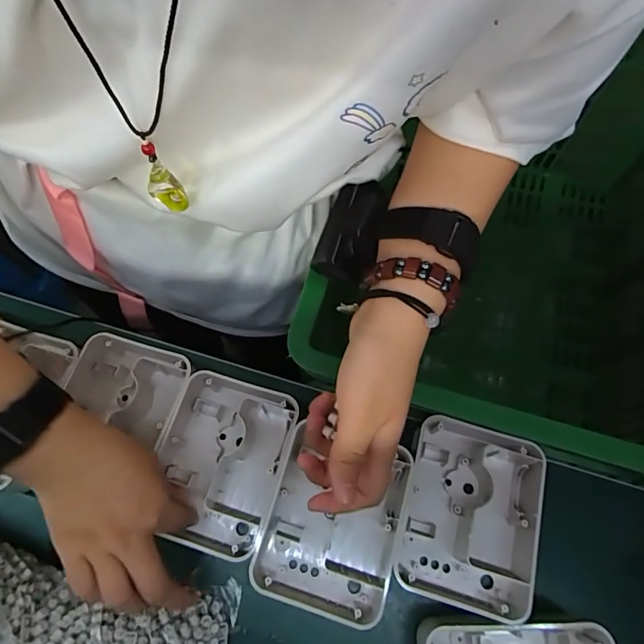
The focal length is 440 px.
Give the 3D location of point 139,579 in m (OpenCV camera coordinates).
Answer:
(-0.115, 0.162, 0.279)

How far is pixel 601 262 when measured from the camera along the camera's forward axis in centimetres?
82.7

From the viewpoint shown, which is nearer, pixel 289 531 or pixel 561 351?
pixel 289 531

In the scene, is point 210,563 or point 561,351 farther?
point 561,351

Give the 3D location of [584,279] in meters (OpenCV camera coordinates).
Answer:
(0.496, -0.081, 0.838)

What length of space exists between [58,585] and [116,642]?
65 mm

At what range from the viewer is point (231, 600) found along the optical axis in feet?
1.13

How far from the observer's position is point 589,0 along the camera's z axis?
0.543 ft

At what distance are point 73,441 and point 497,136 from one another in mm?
305

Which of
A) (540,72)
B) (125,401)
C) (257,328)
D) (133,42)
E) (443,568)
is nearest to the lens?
(133,42)

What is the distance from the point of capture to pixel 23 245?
451mm

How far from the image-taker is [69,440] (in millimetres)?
264

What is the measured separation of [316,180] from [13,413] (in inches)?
8.28

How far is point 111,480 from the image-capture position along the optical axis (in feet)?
0.91

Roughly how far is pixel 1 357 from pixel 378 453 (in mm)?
220

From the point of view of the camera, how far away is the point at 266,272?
36.5 centimetres

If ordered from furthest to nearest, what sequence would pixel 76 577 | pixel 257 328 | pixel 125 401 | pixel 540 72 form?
pixel 257 328, pixel 125 401, pixel 76 577, pixel 540 72

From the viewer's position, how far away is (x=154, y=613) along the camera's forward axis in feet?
1.02

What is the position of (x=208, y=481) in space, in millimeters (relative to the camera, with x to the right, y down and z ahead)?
(-95, 134, 372)

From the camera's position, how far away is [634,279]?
71.7 centimetres

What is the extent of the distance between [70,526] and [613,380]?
739mm

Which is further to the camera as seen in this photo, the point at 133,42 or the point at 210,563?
the point at 210,563

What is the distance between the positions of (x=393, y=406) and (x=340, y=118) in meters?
0.14
